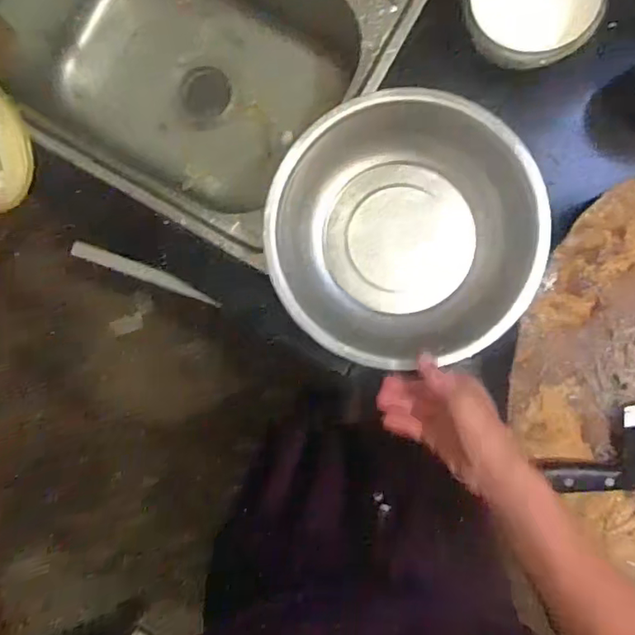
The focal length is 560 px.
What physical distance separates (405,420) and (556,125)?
0.452 m

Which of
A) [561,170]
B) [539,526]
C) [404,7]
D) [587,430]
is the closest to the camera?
[539,526]

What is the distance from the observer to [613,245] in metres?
0.548

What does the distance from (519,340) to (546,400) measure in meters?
0.064

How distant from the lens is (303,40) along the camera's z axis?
0.811 metres

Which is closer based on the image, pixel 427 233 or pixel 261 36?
pixel 427 233

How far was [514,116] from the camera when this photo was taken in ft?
2.405

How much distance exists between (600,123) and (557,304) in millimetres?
295

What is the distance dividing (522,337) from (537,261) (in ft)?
0.260

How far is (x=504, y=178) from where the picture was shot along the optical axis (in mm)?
567

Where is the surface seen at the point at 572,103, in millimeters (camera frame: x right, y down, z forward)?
(326, -273, 700)

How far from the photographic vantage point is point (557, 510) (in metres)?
0.444

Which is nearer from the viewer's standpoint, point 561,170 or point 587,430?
point 587,430

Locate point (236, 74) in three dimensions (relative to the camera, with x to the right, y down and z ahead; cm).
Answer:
(-12.3, -37.0, 83.3)

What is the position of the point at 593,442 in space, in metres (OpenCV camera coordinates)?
(0.268, 0.121, 0.544)

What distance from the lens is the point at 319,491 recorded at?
68.6cm

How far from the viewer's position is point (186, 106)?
2.744 ft

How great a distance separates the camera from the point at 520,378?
553 millimetres

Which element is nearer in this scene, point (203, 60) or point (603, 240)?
point (603, 240)

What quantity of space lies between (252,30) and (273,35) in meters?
0.034

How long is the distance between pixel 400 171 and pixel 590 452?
0.358 metres

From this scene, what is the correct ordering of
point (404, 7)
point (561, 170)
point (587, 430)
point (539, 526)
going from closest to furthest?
point (539, 526), point (587, 430), point (404, 7), point (561, 170)

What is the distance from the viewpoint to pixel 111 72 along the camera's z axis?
0.857 meters
